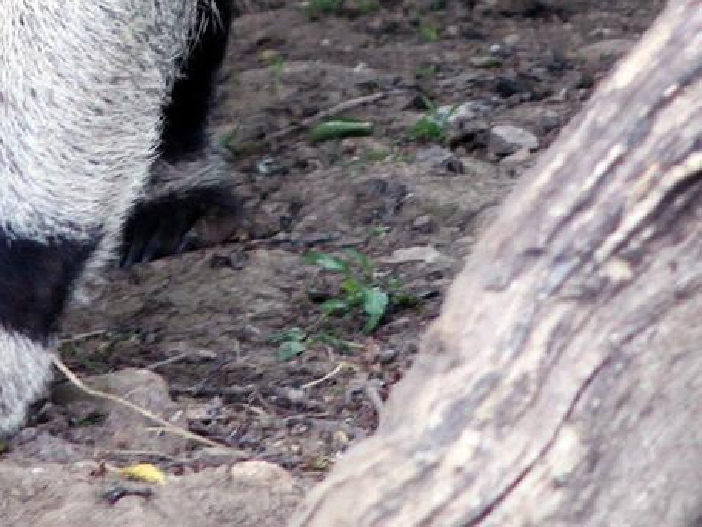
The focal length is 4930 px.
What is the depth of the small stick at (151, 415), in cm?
773.0
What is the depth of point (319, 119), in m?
10.06
